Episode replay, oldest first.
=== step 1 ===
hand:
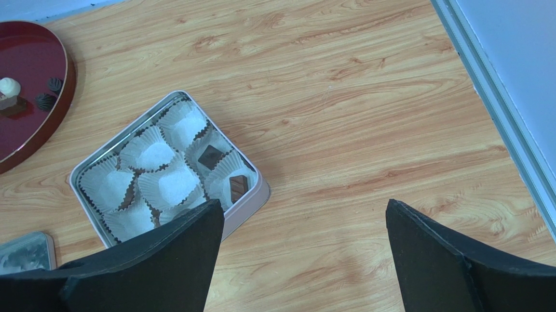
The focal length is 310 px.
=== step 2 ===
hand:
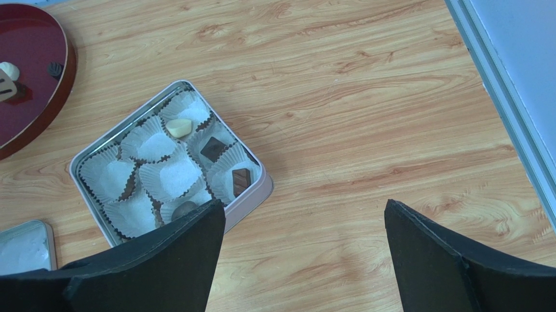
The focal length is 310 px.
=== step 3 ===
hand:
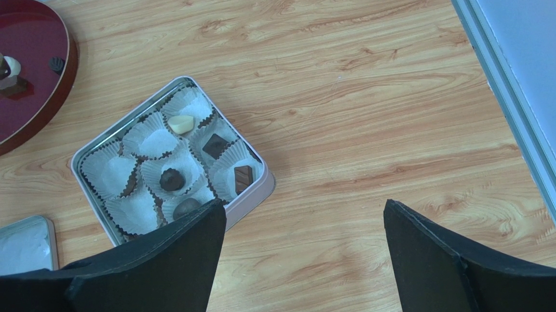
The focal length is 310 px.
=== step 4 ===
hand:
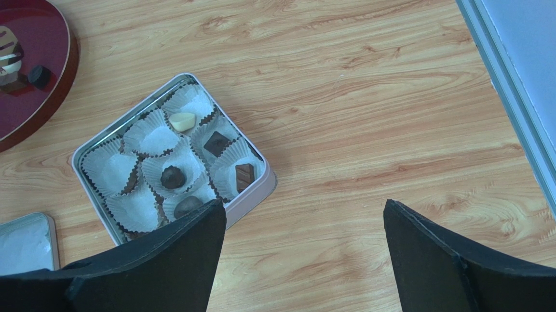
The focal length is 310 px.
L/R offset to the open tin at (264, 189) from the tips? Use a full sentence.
The arm's lateral step to align the jaws with the open tin at (264, 189) is 0.05 metres to the left.
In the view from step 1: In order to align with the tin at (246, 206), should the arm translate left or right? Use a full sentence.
Relative to my fingers, the tin at (246, 206) is on my left.
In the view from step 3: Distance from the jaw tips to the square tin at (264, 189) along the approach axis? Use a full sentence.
The remaining forward travel before the fingers are even with the square tin at (264, 189) is 0.13 metres.
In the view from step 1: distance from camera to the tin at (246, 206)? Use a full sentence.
The tin at (246, 206) has a depth from the camera of 0.36 metres.
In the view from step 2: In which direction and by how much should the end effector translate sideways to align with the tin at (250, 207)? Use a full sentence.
The lateral offset of the tin at (250, 207) from the gripper fingertips is 0.06 metres to the left.
